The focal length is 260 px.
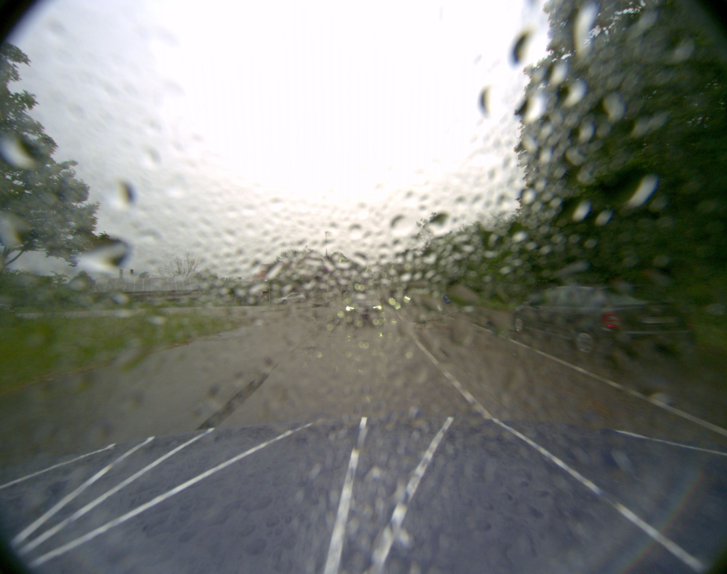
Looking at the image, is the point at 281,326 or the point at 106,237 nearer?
the point at 281,326

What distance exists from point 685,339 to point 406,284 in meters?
52.3

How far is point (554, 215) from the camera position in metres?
10.8

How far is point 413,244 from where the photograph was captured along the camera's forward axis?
46.0 m

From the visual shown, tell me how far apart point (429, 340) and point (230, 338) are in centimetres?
655

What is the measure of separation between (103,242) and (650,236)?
85.0 feet

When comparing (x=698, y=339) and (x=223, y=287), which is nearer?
(x=698, y=339)

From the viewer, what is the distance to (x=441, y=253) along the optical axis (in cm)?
2965

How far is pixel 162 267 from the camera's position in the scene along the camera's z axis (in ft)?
126

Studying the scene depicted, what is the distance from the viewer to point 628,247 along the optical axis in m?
9.87

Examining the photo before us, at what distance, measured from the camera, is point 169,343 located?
7.12 m

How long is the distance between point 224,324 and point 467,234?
24466 mm

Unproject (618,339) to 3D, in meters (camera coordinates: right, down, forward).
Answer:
(4.27, 0.84, 4.30)

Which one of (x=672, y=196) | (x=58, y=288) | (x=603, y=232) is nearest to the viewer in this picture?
(x=672, y=196)

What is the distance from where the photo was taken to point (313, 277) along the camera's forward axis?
41.4 metres

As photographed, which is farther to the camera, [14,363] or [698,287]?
[698,287]

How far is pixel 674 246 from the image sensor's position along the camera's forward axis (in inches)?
351

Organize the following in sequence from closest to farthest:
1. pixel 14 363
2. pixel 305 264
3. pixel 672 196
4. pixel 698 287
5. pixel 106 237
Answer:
pixel 14 363 < pixel 698 287 < pixel 672 196 < pixel 106 237 < pixel 305 264

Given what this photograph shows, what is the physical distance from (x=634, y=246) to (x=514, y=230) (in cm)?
664

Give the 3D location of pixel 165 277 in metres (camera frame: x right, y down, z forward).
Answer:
(-29.87, -1.89, 38.23)

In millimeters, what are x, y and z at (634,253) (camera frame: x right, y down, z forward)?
(10343, -1403, 9799)

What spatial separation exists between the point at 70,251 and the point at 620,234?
2430 centimetres

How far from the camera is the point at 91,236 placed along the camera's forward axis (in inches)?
506
